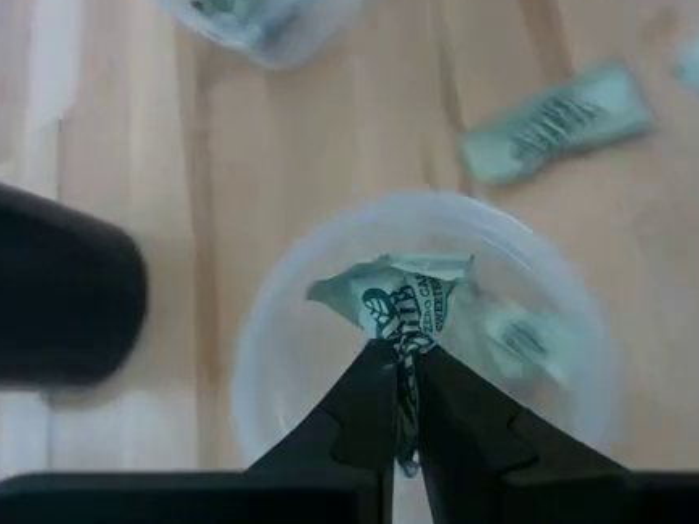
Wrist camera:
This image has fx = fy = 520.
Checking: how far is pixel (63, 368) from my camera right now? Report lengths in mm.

~226 millimetres.

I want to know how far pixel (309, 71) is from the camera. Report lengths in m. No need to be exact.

~0.24 metres.

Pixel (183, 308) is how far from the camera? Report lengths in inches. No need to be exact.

~10 inches.

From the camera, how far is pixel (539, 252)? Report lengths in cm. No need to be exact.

~13 centimetres.

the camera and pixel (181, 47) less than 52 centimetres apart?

Yes.

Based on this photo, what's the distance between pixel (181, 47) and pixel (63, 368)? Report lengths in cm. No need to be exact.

~18 centimetres.

